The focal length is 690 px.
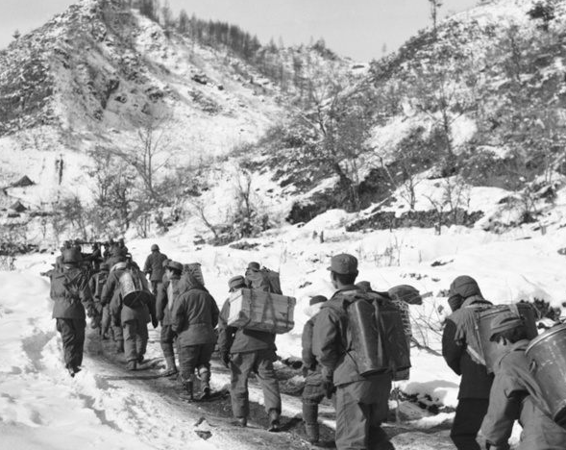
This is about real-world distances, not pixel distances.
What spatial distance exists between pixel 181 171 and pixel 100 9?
36.7 m

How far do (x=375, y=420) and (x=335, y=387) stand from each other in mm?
413

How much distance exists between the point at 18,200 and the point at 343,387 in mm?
44231

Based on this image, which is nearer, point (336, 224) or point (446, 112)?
point (336, 224)

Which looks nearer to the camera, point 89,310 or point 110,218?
point 89,310

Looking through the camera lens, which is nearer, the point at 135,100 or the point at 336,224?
the point at 336,224

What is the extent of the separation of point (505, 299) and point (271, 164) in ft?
102

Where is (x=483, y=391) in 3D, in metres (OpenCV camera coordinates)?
(1.71, 1.42, 5.75)

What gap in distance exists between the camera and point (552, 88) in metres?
40.3

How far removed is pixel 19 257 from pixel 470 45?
3753cm

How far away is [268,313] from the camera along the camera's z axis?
813 centimetres

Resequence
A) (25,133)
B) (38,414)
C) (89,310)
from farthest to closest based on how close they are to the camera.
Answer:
(25,133)
(89,310)
(38,414)

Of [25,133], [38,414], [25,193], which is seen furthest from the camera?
[25,133]

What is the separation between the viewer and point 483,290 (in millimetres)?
15505

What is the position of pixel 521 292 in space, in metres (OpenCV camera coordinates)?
(5.51, 1.57, 15.76)

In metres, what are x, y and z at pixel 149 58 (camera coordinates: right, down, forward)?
(-14.08, -17.52, 74.81)

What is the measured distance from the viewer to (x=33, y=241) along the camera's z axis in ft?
125

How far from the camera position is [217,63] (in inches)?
3203

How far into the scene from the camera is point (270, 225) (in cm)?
3583

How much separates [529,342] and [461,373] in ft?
4.41

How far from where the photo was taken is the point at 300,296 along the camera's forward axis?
660 inches

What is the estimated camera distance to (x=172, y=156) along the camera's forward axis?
5646 cm

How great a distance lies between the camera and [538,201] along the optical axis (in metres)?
29.3
